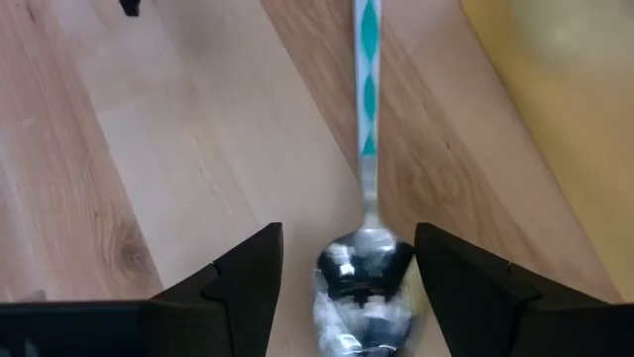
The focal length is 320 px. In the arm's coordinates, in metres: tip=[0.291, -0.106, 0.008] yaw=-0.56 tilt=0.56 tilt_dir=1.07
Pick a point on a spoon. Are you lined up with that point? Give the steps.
Spoon: pixel (364, 306)
Going straight down, the gripper lands at: (349, 237)
Error right in the image: about 0.004 m
Error up in the image: about -0.023 m
Image right, in the arm's axes = (cos(yaw), sin(yaw)) = (cos(-0.56), sin(-0.56)) = (0.847, -0.531)
Image up, in the arm's axes = (-sin(yaw), cos(yaw)) = (0.531, 0.847)
Move = error right * image right + error up * image up = 0.004 * (0.847, -0.531) + (-0.023) * (0.531, 0.847) = (-0.009, -0.022) m
Target = tip + move = (0.291, -0.106) + (-0.009, -0.022) = (0.282, -0.128) m
Length of the move = sqrt((-0.009)^2 + (-0.022)^2) = 0.024 m
Lined up (within 0.02 m)? 0.024 >= 0.02, so no
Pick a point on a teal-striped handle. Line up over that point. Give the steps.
Teal-striped handle: pixel (367, 85)
Going straight down, the gripper lands at: (349, 237)
Error right in the image: about 0.008 m
Error up in the image: about 0.061 m
Image right, in the arm's axes = (cos(yaw), sin(yaw)) = (cos(-0.56), sin(-0.56)) = (0.847, -0.531)
Image up, in the arm's axes = (-sin(yaw), cos(yaw)) = (0.531, 0.847)
Move = error right * image right + error up * image up = 0.008 * (0.847, -0.531) + 0.061 * (0.531, 0.847) = (0.039, 0.047) m
Target = tip + move = (0.291, -0.106) + (0.039, 0.047) = (0.330, -0.059) m
Length of the move = sqrt(0.039^2 + 0.047^2) = 0.061 m
Lined up before moving (within 0.02 m)? 0.061 >= 0.02, so no
